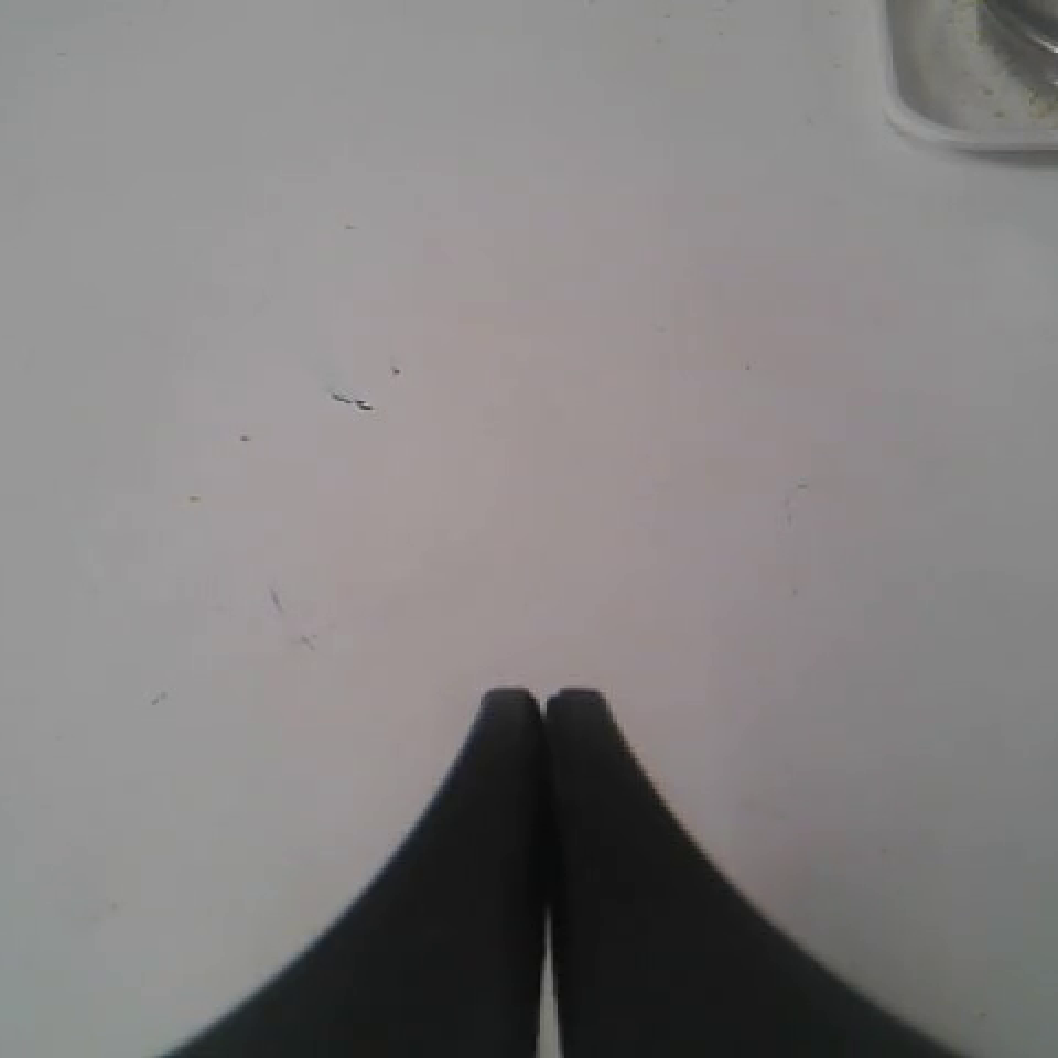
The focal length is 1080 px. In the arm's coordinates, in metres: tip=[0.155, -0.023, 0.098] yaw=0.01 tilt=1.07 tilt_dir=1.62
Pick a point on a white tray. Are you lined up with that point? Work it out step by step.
White tray: at (953, 93)
Going straight down, the gripper lands at: (568, 1038)
Offset right in the image: about 0.143 m
Offset up in the image: about 0.303 m
Image right, in the arm's axes = (cos(yaw), sin(yaw)) = (cos(0.01), sin(0.01)) = (1.000, 0.010)
Image up, in the arm's axes = (-sin(yaw), cos(yaw)) = (-0.010, 1.000)
Move = offset right * image right + offset up * image up = 0.143 * (1.000, 0.010) + 0.303 * (-0.010, 1.000) = (0.140, 0.304) m
New position = tip + move = (0.155, -0.023) + (0.140, 0.304) = (0.295, 0.281) m
Length of the move = sqrt(0.140^2 + 0.304^2) = 0.335 m
Lined up (within 0.02 m)? 0.335 >= 0.02, so no
